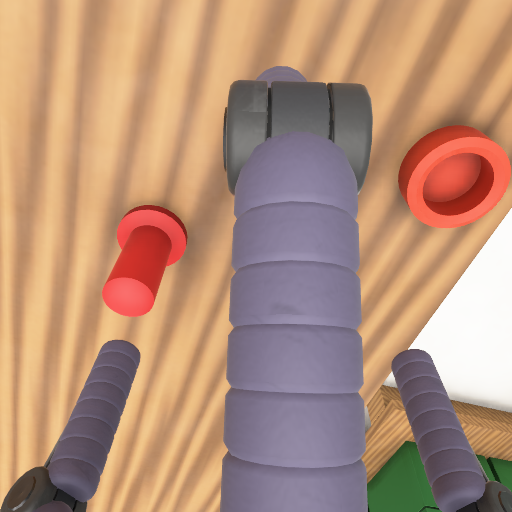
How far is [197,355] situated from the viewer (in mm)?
324

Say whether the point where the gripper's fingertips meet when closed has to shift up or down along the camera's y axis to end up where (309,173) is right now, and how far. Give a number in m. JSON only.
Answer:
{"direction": "up", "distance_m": 0.019}

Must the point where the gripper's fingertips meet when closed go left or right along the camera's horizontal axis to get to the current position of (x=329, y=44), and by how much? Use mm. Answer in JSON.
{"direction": "right", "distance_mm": 31}

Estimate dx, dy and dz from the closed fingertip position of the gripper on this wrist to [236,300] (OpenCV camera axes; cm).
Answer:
(-0.6, -0.6, -8.8)

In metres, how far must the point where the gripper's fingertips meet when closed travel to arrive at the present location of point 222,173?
0.123

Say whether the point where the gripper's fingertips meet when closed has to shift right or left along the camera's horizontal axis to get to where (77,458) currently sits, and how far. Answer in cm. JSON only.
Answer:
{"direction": "left", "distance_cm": 5.0}

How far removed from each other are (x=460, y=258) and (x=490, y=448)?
1.595 metres

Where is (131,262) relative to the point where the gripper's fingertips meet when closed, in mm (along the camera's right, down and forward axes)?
(-68, -7, 85)

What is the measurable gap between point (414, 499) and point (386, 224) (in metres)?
1.447

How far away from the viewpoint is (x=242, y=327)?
4.1 centimetres

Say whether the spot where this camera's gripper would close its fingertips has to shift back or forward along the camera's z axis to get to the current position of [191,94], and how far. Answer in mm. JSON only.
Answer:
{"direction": "forward", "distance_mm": 83}

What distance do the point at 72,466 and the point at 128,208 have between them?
0.169 metres

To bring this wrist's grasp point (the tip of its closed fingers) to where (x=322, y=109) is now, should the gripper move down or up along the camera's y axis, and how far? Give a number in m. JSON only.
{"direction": "up", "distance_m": 0.026}

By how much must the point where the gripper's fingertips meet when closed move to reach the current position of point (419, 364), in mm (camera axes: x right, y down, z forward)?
(49, 25, 5)

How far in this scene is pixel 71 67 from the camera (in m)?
0.207

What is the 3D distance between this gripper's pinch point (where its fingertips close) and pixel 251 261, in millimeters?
89

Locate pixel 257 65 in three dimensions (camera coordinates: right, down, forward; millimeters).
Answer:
(1, -93, 205)

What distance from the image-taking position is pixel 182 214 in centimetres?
25.3

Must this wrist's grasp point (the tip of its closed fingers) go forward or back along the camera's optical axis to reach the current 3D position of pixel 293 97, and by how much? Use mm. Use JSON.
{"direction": "back", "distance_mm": 85}

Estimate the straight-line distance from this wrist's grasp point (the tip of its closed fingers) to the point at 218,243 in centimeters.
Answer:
13.8
